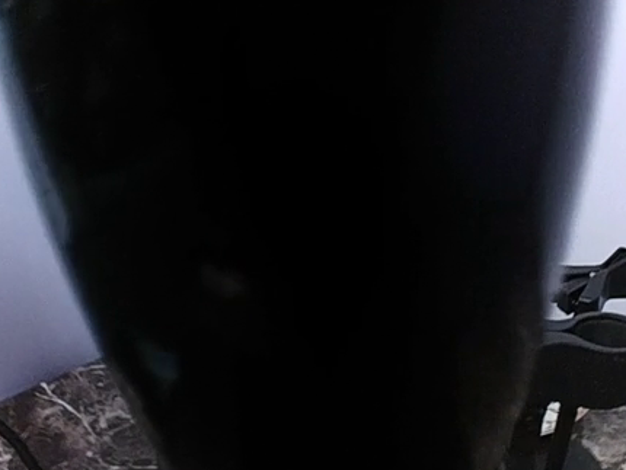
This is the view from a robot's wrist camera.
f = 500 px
3D dist pixel (552, 329) to pixel (77, 450)	0.507 m
pixel (47, 371) z-depth	0.669 m
estimated 3D distance, pixel (47, 371) to pixel (619, 67)	0.871 m
pixel (623, 128) camera distance	0.484 m
